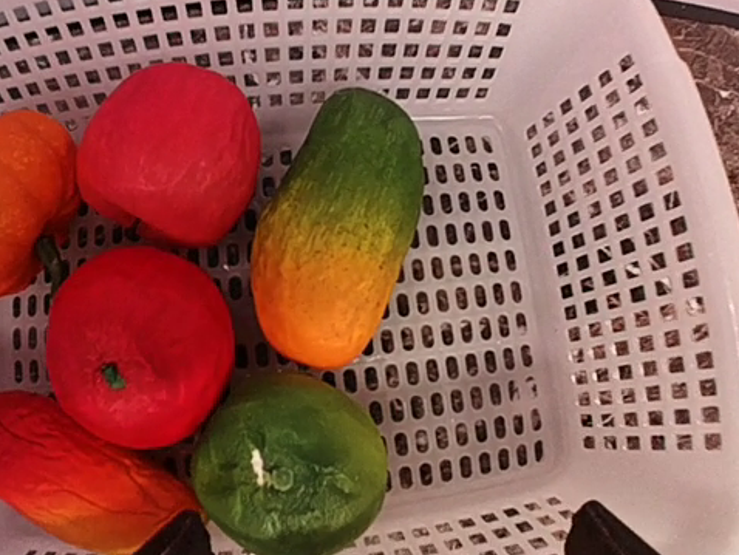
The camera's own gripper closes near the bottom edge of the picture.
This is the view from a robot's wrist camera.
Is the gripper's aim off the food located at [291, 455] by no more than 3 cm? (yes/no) No
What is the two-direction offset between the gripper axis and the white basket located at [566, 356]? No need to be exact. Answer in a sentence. Aligning the claw with the white basket located at [566, 356] in the tool frame takes 8 cm to the right and 5 cm down.
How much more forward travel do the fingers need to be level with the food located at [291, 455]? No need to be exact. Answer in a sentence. Depth-wise, along the approach, the food located at [291, 455] lies in front of the fingers by 6 cm.
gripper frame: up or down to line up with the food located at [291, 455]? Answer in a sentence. In gripper coordinates, pointing straight at the food located at [291, 455] requires the gripper to move down.
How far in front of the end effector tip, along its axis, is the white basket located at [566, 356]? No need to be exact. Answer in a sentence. The approach-axis offset between the TCP and the white basket is 14 cm.
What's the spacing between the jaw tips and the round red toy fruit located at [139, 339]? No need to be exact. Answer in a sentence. The round red toy fruit located at [139, 339] sits 11 cm from the gripper's fingertips.
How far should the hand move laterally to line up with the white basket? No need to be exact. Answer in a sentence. The horizontal offset in the image from the tool tip to the white basket is 8 cm to the right.
